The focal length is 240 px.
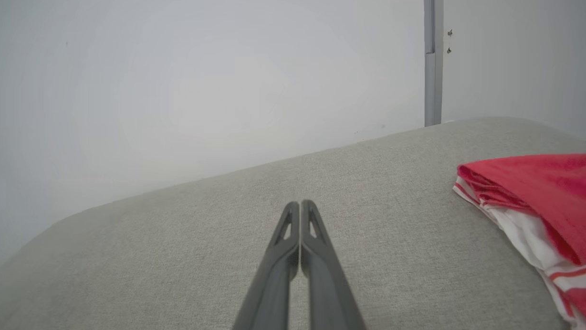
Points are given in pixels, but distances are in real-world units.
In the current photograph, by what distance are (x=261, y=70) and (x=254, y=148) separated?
0.199 meters

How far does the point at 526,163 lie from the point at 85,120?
0.844m

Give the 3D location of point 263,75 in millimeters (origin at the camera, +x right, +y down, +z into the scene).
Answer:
(-68, -207, 543)

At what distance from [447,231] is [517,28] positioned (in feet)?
1.920

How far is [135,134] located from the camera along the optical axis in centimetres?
60.6

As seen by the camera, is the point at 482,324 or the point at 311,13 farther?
the point at 311,13

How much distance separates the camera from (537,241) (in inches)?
6.67

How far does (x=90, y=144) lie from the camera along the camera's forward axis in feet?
2.023

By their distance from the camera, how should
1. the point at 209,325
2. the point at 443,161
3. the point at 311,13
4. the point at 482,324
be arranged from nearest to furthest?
the point at 482,324
the point at 209,325
the point at 443,161
the point at 311,13

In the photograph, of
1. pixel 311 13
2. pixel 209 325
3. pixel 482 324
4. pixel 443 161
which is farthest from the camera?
pixel 311 13

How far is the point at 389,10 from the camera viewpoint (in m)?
0.478

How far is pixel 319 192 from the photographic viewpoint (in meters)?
0.320

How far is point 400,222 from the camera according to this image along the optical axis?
0.240 m

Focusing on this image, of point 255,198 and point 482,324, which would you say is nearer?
point 482,324

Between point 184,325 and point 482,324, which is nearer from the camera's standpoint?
point 482,324

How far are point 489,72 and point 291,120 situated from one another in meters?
0.489

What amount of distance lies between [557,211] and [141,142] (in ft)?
2.469

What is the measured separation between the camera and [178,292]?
0.816ft

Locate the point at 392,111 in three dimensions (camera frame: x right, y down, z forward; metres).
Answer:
(0.247, -0.132, 0.580)

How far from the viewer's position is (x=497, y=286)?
0.548 feet

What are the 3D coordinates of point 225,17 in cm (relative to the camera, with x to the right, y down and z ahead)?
(-14.0, -30.6, 48.4)

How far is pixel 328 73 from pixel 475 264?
464mm

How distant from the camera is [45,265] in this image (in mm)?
406
